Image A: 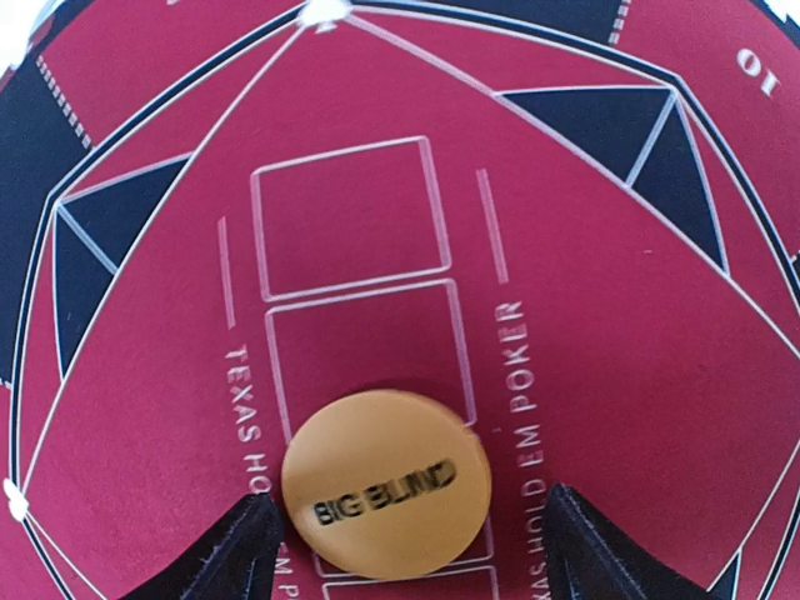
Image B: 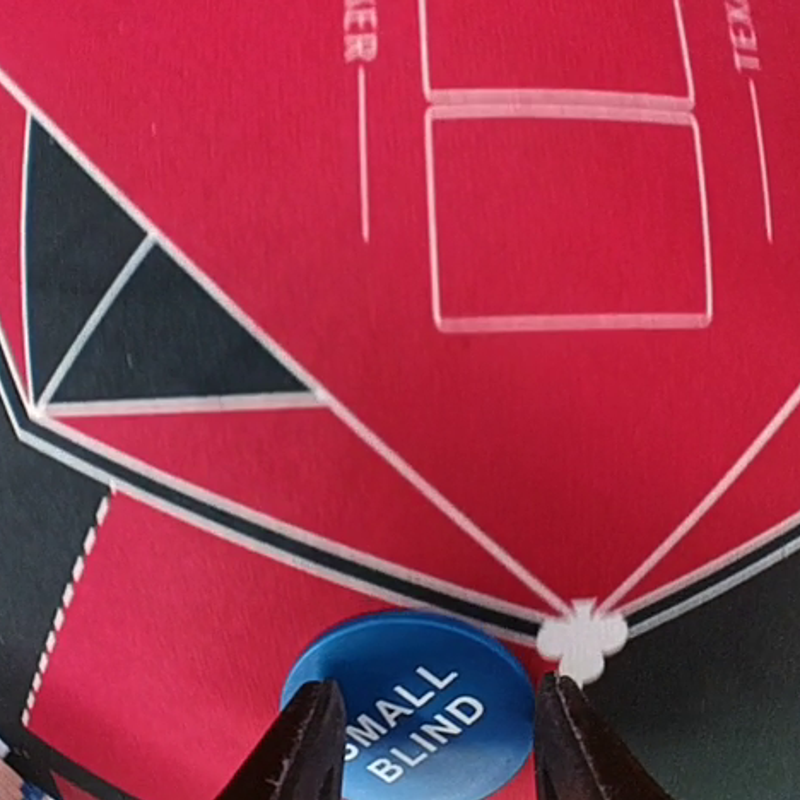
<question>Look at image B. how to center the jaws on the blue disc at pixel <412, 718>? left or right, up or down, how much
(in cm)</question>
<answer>Left by 0.4 centimetres and down by 0.5 centimetres</answer>
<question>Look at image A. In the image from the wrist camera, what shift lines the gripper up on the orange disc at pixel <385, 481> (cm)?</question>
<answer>Left by 0.5 centimetres and up by 1.0 centimetres</answer>
